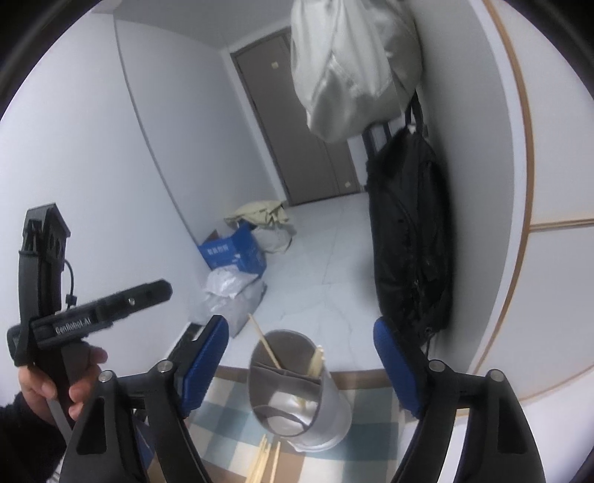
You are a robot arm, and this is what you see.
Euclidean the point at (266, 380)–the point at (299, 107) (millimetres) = 2415
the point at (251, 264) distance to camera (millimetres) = 1466
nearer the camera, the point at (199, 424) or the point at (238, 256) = point at (199, 424)
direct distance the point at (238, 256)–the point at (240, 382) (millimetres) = 1017
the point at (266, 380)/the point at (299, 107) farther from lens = point at (299, 107)
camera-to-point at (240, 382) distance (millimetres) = 415
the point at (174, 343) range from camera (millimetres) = 1104
